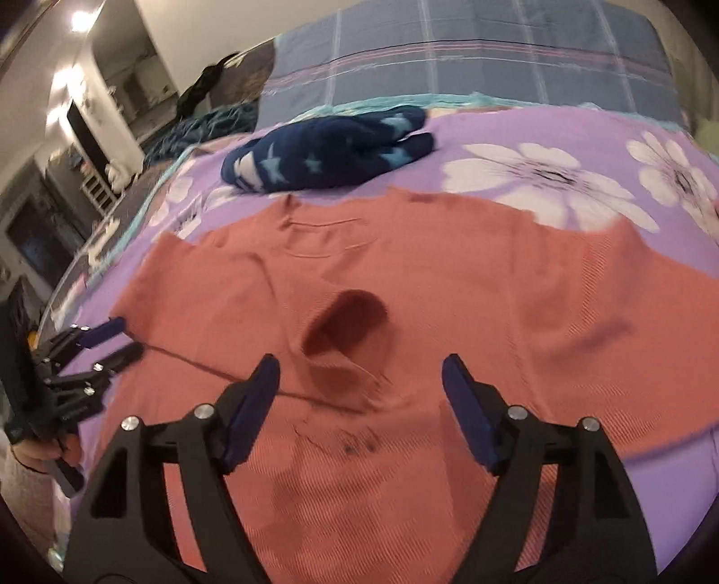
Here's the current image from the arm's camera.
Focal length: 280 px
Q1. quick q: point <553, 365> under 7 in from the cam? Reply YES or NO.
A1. YES

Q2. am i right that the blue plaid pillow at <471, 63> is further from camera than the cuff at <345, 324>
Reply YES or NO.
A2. YES

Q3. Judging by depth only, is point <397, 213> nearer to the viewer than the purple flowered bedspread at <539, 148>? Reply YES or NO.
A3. YES

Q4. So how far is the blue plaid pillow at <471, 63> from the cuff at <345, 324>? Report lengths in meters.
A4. 0.795 m

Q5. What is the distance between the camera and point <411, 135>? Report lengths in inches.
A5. 13.4 in

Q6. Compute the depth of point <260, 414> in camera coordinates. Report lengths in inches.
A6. 3.4 in

